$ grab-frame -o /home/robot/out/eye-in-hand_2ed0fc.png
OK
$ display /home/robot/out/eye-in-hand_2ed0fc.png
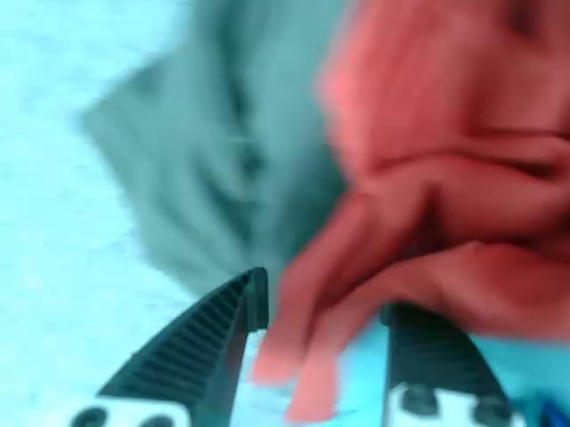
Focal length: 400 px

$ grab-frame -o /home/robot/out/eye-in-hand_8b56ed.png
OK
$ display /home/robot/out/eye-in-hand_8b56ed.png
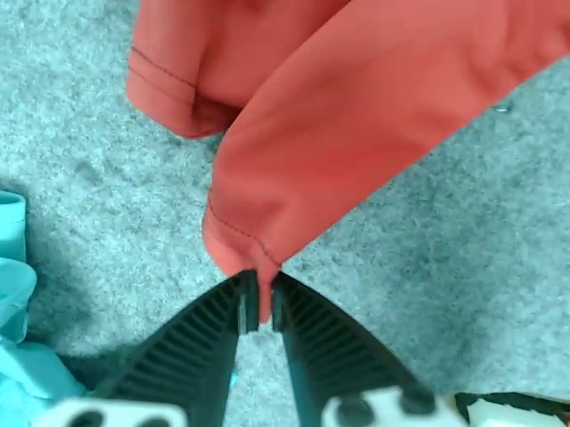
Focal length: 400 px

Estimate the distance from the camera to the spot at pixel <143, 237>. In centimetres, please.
The estimated depth of the spot at pixel <143, 237> from the camera is 20.1 cm.

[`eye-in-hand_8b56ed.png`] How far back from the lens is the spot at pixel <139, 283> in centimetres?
From where the picture was taken, the spot at pixel <139, 283> is about 21.0 cm away.

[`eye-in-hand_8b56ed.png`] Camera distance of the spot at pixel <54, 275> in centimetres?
Judging by eye, the spot at pixel <54, 275> is 21.0 cm from the camera.

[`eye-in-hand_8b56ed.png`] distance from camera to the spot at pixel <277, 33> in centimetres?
The spot at pixel <277, 33> sits 15.7 cm from the camera.

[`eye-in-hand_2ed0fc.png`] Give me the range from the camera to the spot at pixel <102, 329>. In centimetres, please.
The spot at pixel <102, 329> sits 20.5 cm from the camera.

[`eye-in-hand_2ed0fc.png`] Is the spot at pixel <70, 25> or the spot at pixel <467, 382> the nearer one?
Of the spot at pixel <70, 25> and the spot at pixel <467, 382>, the one in front from the camera's view is the spot at pixel <467, 382>.

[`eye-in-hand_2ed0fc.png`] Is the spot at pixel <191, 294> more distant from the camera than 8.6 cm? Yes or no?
yes

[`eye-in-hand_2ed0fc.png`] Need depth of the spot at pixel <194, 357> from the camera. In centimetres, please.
The scene depth at the spot at pixel <194, 357> is 9.2 cm.

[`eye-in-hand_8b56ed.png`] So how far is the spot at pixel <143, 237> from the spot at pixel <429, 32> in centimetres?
The real-world distance between the spot at pixel <143, 237> and the spot at pixel <429, 32> is approximately 15.6 cm.

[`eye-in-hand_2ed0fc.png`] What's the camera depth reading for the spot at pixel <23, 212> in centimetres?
From where the picture was taken, the spot at pixel <23, 212> is about 19.6 cm away.

